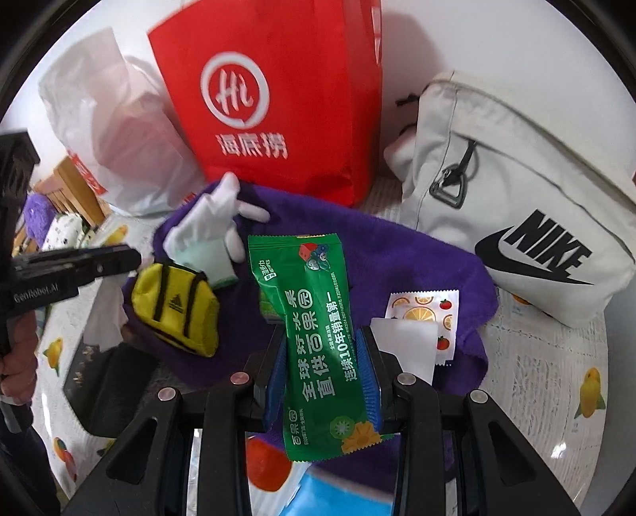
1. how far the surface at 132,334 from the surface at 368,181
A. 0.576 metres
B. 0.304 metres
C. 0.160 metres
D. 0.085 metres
B
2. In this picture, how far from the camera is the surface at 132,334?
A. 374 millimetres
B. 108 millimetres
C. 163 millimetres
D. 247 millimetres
C
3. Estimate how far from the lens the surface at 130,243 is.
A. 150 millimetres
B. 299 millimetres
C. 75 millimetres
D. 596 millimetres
B
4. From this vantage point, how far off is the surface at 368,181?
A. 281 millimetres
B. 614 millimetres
A
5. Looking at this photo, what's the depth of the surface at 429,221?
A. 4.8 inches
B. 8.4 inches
B
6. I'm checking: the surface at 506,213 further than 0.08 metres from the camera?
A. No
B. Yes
B
